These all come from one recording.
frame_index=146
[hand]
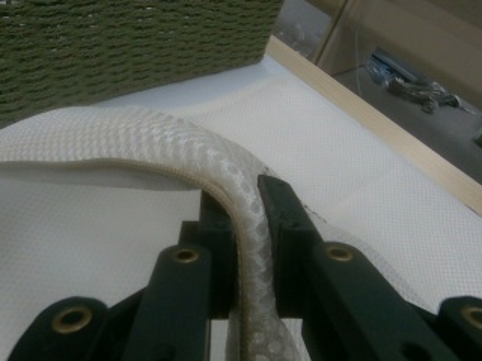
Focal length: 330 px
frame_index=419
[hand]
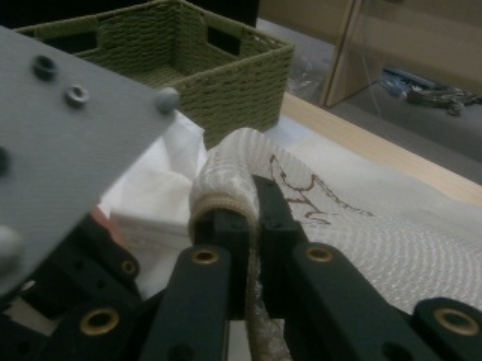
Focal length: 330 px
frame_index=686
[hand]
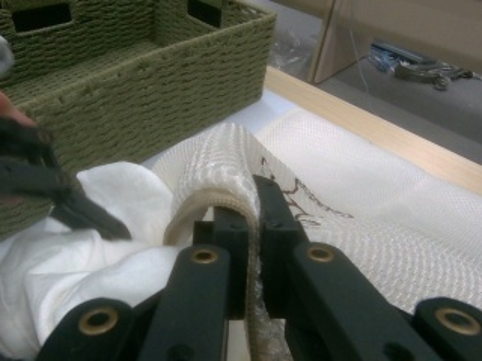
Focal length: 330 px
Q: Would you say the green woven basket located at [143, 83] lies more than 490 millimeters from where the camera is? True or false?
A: false
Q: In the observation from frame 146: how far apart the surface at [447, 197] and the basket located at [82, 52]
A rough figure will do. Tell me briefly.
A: The distance is about 391 millimeters.
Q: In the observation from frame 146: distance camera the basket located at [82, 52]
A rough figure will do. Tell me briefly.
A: 273 millimeters, roughly.
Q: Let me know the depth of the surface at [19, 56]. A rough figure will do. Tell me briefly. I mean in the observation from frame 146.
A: Looks like 239 millimeters.
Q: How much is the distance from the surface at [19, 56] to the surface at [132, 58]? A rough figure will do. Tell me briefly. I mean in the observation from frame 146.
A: Roughly 102 millimeters in a straight line.
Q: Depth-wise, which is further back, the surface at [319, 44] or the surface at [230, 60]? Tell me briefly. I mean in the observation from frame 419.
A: The surface at [319, 44] is the more distant one.
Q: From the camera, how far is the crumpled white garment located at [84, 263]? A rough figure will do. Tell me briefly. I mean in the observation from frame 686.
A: Approximately 165 millimeters.
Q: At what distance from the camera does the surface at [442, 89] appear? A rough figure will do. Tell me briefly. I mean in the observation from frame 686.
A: Roughly 2133 millimeters.
